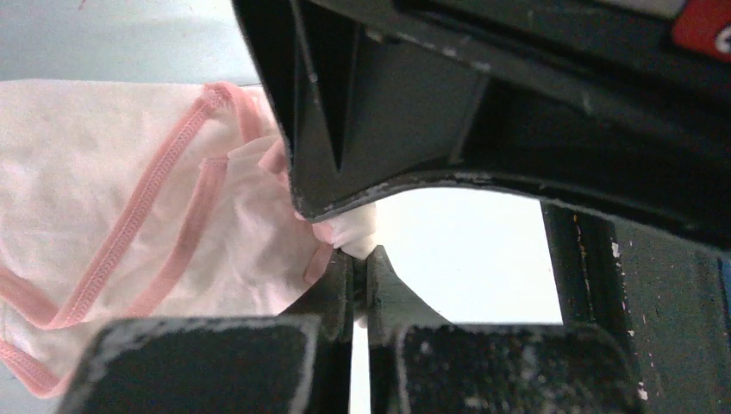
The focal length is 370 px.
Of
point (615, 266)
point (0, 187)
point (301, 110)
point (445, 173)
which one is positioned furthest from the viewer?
point (615, 266)

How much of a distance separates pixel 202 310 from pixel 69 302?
0.047 m

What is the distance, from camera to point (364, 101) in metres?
0.077

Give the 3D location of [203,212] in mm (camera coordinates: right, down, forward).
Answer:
(-63, 2, 141)

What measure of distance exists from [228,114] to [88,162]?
5.6 cm

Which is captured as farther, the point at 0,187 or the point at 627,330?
the point at 627,330

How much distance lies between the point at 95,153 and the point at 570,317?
223mm

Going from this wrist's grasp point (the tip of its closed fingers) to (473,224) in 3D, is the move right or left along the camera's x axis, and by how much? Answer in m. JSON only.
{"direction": "right", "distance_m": 0.051}

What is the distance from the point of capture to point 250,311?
0.144 m

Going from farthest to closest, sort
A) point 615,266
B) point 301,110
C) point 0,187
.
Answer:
point 615,266 > point 0,187 > point 301,110

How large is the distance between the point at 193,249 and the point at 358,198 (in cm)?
8.3

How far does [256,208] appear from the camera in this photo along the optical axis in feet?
0.467

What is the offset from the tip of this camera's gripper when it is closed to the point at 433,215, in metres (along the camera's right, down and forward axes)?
(0.031, -0.016, 0.020)

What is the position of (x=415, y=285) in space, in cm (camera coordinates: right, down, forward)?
(2.2, 3.6, 16.8)

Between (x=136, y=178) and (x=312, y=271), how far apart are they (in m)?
0.076

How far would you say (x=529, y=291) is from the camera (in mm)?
178

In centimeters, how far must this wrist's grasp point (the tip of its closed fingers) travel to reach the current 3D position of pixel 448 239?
4.4

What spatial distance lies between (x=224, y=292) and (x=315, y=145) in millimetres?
81

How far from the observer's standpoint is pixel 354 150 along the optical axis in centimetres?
8.5

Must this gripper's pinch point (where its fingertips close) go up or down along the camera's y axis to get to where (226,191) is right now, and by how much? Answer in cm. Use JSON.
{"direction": "up", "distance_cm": 2.5}

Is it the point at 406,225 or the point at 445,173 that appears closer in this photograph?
the point at 445,173

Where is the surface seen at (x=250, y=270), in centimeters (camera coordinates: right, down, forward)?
(-4.5, 2.4, 14.2)

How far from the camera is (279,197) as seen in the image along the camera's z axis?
144 millimetres

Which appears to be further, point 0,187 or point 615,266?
point 615,266

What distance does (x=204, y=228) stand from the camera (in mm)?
142

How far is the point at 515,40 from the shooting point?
44 mm

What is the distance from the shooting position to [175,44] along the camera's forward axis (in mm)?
149
